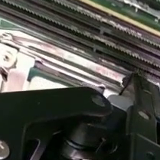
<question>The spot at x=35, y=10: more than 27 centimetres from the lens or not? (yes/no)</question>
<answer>no</answer>
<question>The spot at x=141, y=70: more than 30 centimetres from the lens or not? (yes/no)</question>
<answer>no</answer>
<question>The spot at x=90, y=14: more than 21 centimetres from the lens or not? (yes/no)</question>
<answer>no</answer>
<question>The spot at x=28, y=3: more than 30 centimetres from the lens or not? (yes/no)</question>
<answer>no</answer>
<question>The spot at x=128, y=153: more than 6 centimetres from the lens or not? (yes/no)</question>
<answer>yes</answer>
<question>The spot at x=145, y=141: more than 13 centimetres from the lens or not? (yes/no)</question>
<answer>no</answer>
